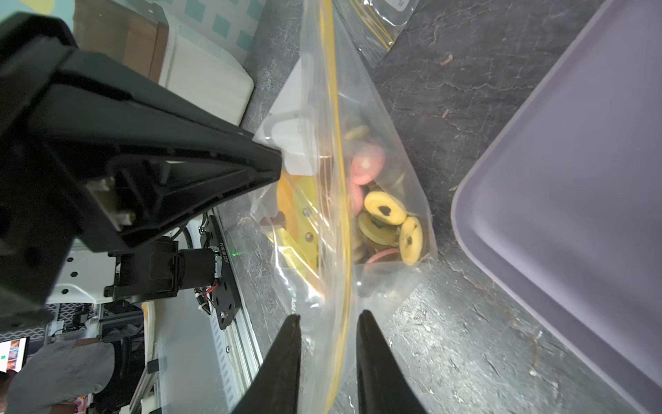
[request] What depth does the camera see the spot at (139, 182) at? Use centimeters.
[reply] 10.0 cm
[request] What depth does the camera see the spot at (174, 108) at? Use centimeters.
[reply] 9.3 cm
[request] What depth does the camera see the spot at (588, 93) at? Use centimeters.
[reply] 12.3 cm
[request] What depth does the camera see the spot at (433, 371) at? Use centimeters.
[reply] 16.4 cm
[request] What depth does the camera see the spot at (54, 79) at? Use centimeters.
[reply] 7.5 cm
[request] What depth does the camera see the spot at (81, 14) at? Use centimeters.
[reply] 26.5 cm
